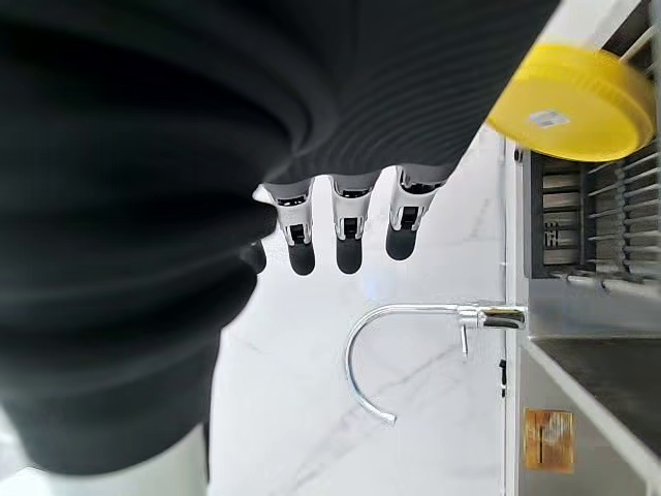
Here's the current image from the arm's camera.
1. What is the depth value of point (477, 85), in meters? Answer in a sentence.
From where the picture was taken, point (477, 85) is about 0.071 meters away.
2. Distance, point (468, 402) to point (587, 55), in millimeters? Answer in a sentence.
The distance of point (468, 402) from point (587, 55) is about 598 millimeters.
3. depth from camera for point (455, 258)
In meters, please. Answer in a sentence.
Point (455, 258) has a depth from the camera of 0.663 meters.
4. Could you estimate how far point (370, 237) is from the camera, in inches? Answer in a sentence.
From the lens, point (370, 237) is about 27.3 inches away.
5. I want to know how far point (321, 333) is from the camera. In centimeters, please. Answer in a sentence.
Point (321, 333) sits 71.9 centimeters from the camera.
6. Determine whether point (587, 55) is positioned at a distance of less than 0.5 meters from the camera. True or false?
True
